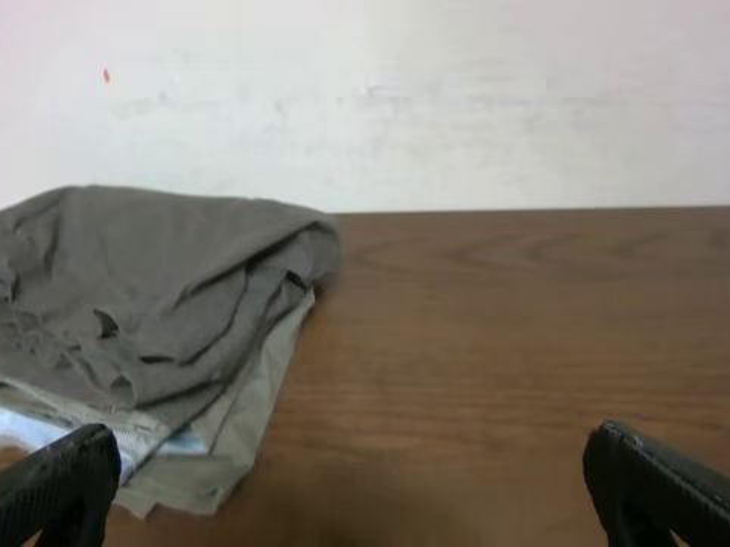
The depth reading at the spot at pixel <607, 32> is 541 mm.
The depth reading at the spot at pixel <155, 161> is 567 mm.
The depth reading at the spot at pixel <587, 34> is 539 mm.
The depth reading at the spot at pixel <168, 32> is 495 mm.
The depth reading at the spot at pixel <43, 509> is 72 mm.
